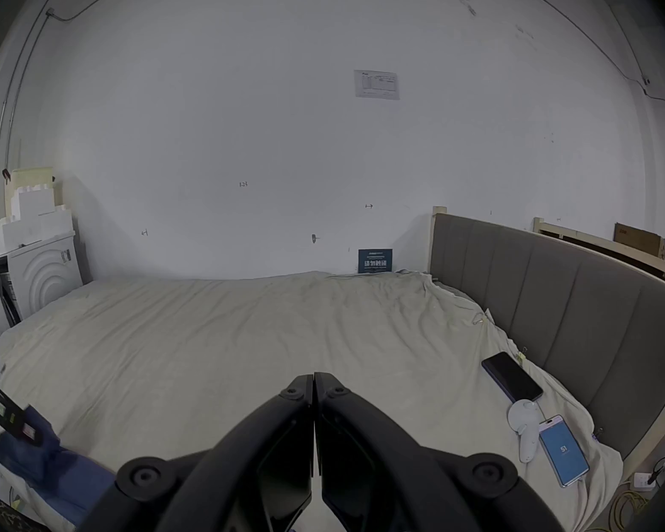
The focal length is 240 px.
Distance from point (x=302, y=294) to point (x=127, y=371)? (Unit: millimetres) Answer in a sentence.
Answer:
Going straight from point (x=127, y=371) to point (x=302, y=294) covers 662 millimetres.
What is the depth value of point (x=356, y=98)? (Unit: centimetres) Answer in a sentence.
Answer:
Looking through the camera, point (x=356, y=98) is about 100.7 centimetres away.
